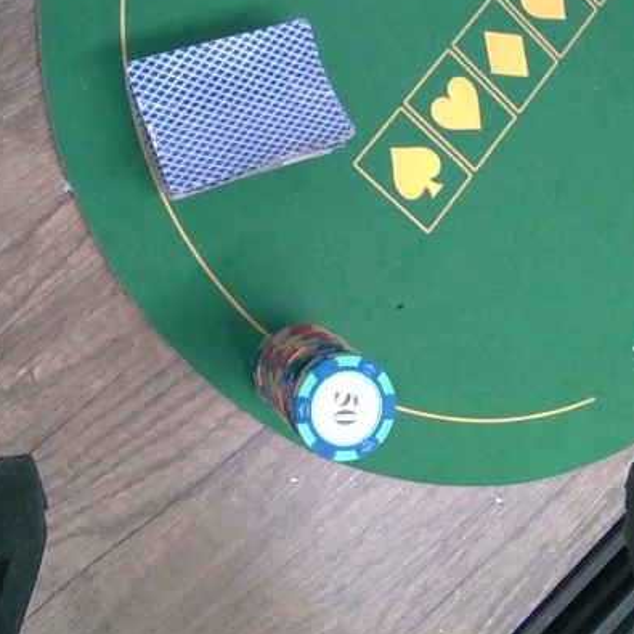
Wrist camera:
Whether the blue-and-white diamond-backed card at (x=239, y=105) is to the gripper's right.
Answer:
No
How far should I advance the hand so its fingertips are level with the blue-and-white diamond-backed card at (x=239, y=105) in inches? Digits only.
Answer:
8
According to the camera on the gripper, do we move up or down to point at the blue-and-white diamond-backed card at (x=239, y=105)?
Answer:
up
